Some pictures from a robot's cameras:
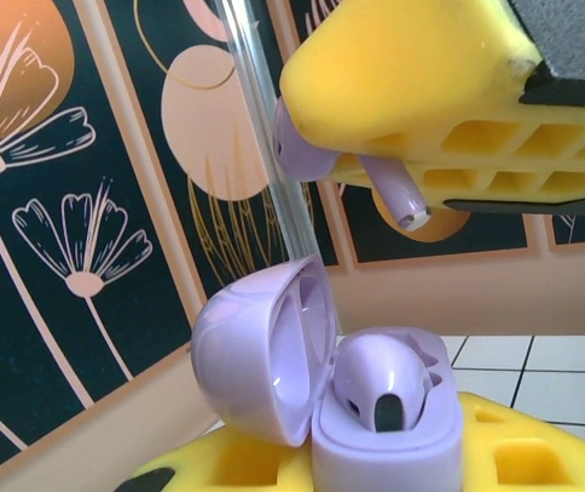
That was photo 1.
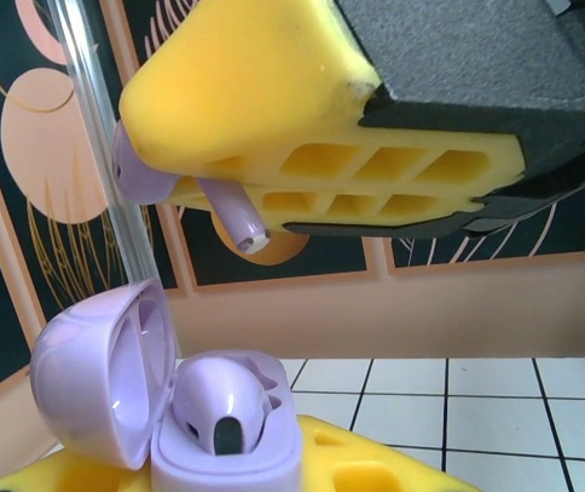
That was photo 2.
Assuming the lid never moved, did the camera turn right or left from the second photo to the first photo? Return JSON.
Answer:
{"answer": "left"}
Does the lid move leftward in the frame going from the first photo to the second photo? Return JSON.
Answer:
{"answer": "yes"}
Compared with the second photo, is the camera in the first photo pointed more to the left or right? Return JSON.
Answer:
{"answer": "left"}
